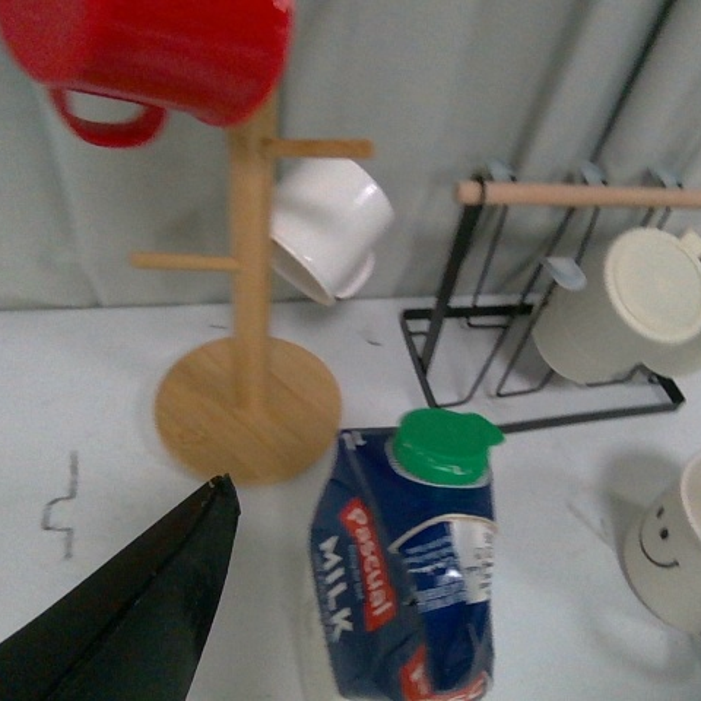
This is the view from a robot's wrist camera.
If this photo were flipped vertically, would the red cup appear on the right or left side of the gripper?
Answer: left
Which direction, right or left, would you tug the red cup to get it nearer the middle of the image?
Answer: right
